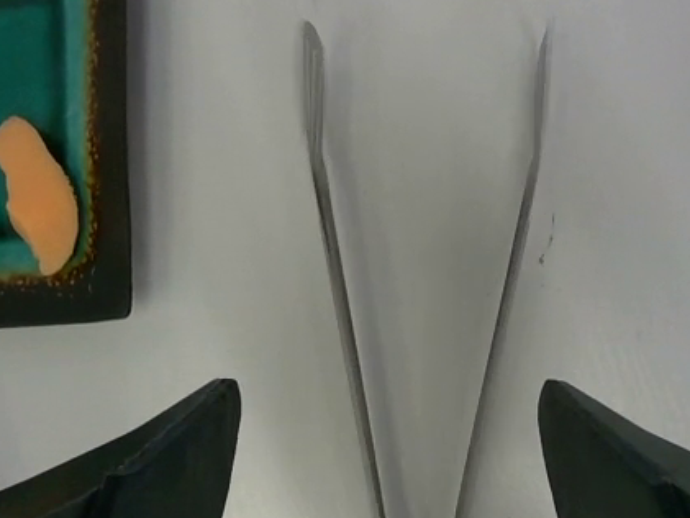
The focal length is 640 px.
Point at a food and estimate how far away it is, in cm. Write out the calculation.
Pixel: (45, 209)
Opposite edges: (6, 205), (69, 181)
Apparent span = sqrt((69 - 6)**2 + (205 - 181)**2) = 67 px
True span ~ 3.2 cm
Distance = focal length * true span / apparent span = 640 * 3.2 / 67 = 30.6 cm
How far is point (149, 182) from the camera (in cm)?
31.0
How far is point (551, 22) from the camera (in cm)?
30.3
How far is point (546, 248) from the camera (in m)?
0.30
